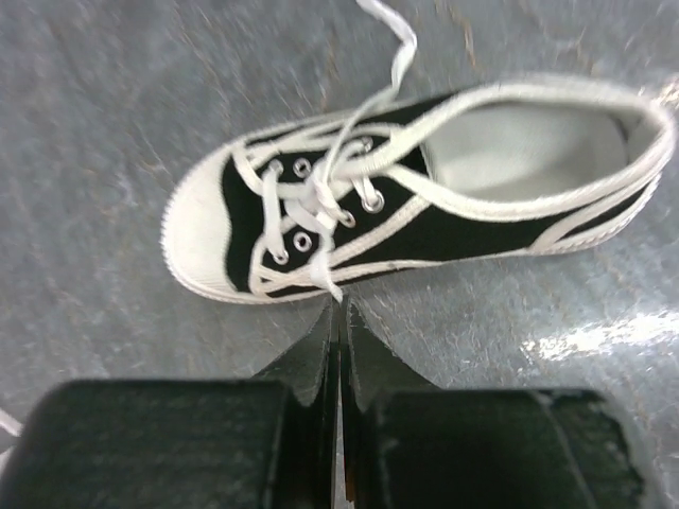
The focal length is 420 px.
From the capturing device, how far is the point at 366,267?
18.3 centimetres

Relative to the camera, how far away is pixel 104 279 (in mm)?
287

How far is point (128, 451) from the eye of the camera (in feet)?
0.101

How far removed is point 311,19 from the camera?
24.8cm

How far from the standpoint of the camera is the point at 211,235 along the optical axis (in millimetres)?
223

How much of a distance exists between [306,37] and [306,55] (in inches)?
0.43

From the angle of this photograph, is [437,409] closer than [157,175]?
Yes

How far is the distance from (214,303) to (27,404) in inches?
6.98

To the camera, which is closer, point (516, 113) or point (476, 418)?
point (476, 418)

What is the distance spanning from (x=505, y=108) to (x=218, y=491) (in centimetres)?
19.2

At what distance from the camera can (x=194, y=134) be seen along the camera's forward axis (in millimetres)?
269

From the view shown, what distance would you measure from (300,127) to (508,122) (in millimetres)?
100

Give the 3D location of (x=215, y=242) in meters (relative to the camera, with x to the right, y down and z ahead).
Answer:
(-0.069, -0.007, 0.222)

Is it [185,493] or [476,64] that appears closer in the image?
[185,493]

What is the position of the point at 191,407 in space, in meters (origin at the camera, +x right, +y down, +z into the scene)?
(-0.012, 0.012, 0.033)

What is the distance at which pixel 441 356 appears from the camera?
0.230 m

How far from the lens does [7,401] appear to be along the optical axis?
31.0 cm
